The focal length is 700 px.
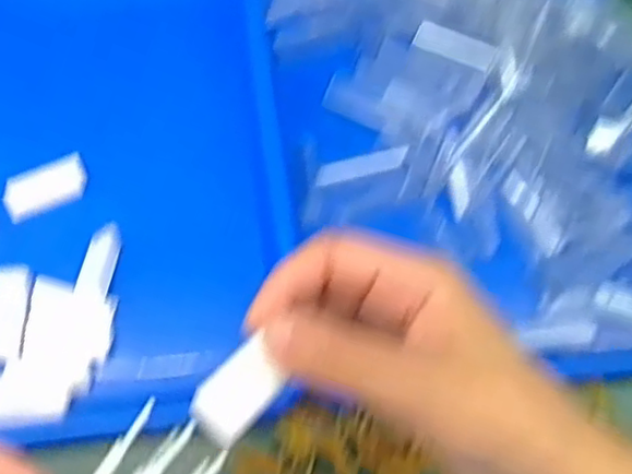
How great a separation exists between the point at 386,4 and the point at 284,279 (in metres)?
0.285

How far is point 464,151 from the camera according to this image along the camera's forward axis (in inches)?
17.30

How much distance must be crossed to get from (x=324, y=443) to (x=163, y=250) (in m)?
0.149

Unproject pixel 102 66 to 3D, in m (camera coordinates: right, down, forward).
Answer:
(-0.148, -0.118, 0.467)

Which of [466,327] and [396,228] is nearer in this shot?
[466,327]

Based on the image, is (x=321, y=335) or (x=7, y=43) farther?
(x=7, y=43)

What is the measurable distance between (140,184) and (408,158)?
17.2 cm

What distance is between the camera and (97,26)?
0.469 metres

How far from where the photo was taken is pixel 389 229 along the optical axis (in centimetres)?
42.4

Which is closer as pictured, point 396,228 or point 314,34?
point 396,228

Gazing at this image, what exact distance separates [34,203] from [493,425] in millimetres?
302

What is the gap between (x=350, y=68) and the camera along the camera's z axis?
46.9cm

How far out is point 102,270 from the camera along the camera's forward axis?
393 mm

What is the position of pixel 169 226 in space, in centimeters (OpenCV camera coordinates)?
(-9.3, -0.7, 43.9)

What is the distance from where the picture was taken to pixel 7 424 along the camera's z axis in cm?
36.4

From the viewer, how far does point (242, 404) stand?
0.250 meters

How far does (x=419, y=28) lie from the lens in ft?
1.512

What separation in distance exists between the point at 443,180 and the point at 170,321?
0.183m

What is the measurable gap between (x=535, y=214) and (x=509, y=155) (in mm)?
38

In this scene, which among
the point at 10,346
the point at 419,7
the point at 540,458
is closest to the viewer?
the point at 540,458

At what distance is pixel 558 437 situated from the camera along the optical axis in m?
0.246

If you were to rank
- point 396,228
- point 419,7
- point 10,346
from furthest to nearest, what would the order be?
point 419,7 > point 396,228 > point 10,346

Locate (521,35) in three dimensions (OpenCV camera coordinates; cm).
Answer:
(12.7, -12.6, 44.6)
